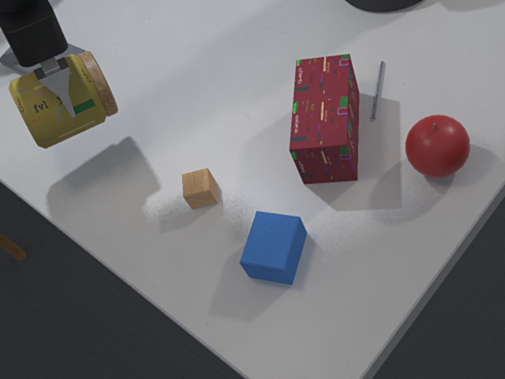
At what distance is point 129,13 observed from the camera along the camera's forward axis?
1056 mm

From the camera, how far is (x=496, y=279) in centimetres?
152.1

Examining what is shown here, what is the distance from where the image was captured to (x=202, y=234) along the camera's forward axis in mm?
820

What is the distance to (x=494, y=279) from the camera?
59.89 inches

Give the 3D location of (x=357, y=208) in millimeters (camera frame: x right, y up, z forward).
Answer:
(114, -20, 781)

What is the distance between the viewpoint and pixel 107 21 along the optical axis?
106.0 cm

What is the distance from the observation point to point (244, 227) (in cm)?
80.9

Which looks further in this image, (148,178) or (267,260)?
(148,178)

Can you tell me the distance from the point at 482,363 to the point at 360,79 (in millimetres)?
817

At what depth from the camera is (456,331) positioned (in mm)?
1488

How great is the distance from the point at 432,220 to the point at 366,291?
10.4cm

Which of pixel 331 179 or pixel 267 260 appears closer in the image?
pixel 267 260

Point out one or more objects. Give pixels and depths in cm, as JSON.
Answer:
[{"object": "block", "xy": [274, 247], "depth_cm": 73.9}]

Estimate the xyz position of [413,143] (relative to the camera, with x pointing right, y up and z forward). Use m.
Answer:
(0.167, 0.048, 0.740)

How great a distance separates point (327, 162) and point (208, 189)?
0.456 feet

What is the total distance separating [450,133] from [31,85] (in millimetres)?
451

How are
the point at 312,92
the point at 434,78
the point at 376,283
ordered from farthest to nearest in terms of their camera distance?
the point at 434,78 > the point at 312,92 > the point at 376,283

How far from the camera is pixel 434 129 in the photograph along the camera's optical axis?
2.394ft
